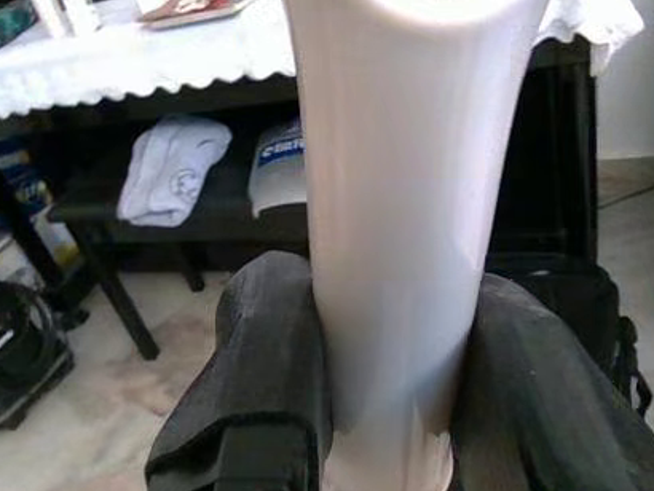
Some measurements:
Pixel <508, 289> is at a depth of 8.6 centimetres.
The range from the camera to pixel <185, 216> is 112.5 centimetres.
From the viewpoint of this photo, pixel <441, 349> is 8.0 centimetres away.
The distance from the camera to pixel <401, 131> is 6.2 centimetres.
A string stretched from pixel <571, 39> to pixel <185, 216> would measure 66.4 centimetres.
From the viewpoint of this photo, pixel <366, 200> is 6.8 centimetres away.
